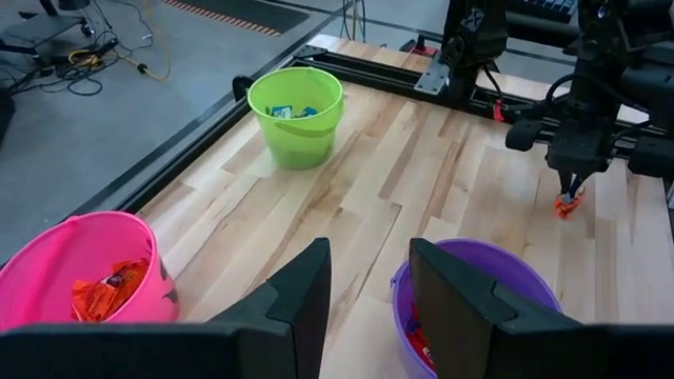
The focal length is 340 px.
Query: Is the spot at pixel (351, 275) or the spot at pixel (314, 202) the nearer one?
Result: spot at pixel (351, 275)
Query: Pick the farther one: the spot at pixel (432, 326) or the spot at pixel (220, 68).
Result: spot at pixel (220, 68)
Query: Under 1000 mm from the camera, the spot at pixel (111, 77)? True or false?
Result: false
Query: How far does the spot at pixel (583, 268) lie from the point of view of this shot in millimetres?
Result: 446
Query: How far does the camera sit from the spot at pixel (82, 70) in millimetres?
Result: 2463
